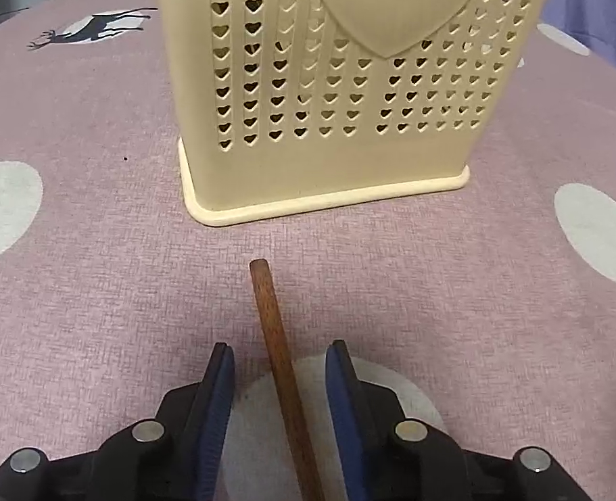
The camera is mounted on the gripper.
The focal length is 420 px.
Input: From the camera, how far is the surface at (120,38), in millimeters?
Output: The depth is 257 millimeters.
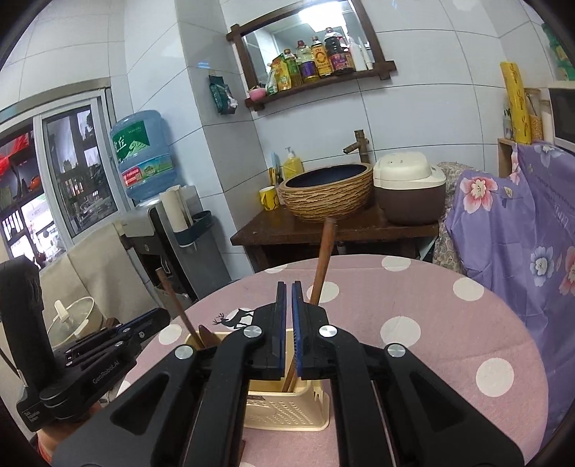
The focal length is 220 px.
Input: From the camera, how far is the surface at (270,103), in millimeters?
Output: The depth is 1014 millimeters.
